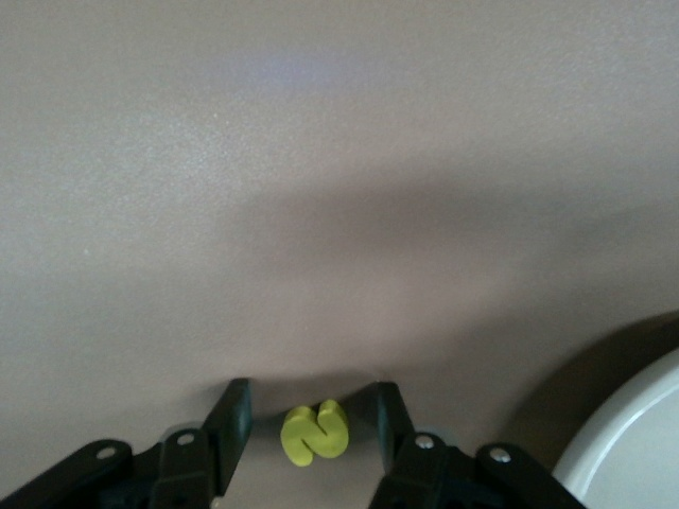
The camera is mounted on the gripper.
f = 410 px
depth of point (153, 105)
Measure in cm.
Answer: approx. 13.8 centimetres
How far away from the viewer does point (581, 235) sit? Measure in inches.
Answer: approx. 5.6 inches
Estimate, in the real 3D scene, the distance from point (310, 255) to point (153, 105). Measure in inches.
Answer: approx. 2.9 inches
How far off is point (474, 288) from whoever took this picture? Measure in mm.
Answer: approx. 146 millimetres
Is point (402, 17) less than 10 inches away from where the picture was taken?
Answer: yes
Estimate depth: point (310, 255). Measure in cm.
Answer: approx. 14.6 centimetres
